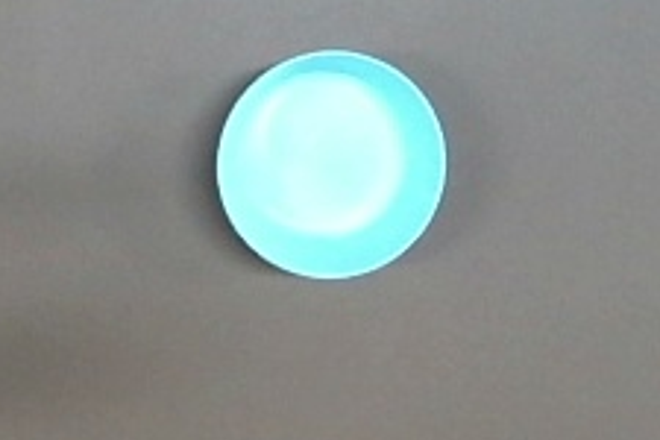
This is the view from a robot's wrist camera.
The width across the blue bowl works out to 12.3cm.
